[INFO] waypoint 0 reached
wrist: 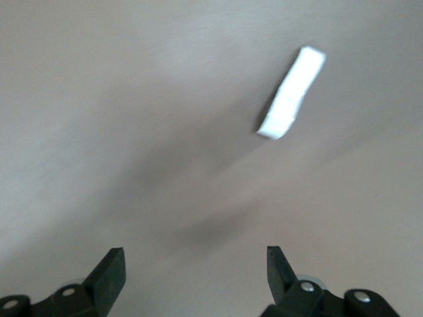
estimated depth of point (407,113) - 21.5 cm
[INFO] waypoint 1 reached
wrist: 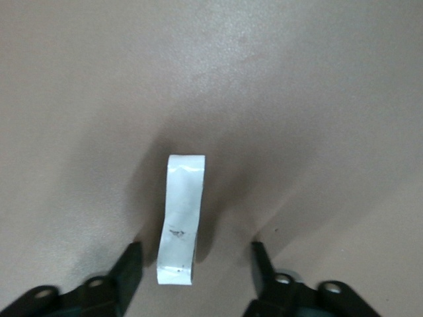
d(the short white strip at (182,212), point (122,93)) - 6.8 cm
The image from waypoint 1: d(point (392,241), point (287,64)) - 11.8 cm
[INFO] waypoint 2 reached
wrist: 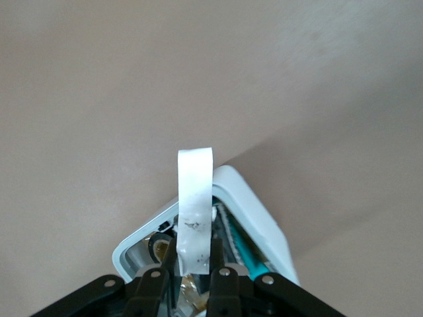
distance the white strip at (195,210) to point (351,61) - 27.2 cm
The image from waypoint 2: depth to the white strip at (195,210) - 14.4 cm
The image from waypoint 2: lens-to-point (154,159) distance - 36.5 cm
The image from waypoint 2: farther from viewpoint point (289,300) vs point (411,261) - point (411,261)
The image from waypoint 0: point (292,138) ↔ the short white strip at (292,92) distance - 4.1 cm
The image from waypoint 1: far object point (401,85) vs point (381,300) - point (381,300)
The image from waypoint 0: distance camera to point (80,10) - 18.0 cm
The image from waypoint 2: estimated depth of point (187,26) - 32.4 cm
